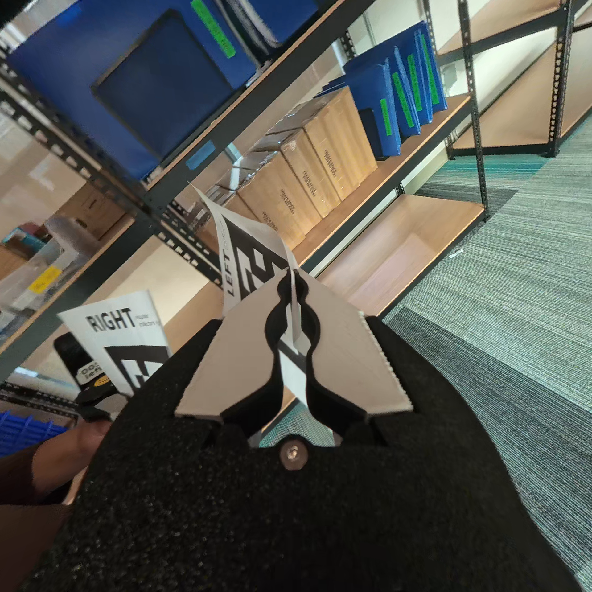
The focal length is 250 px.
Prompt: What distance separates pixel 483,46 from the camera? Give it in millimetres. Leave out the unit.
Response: 1253

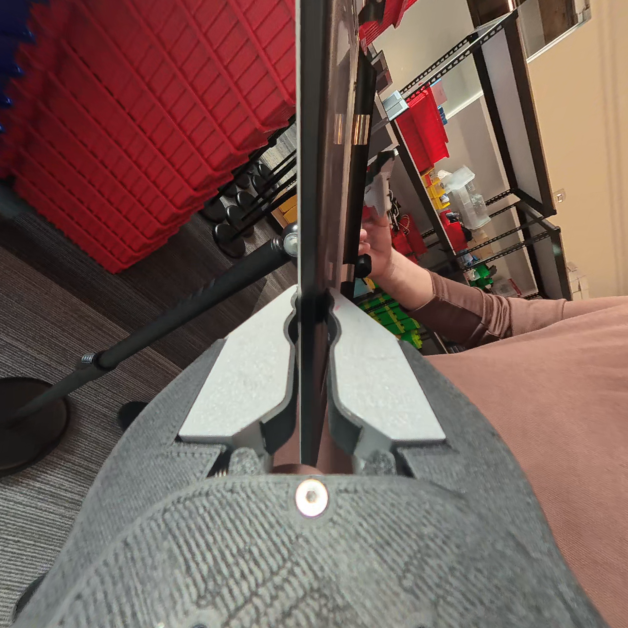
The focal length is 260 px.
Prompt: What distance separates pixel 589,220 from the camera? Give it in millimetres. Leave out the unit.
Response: 2484

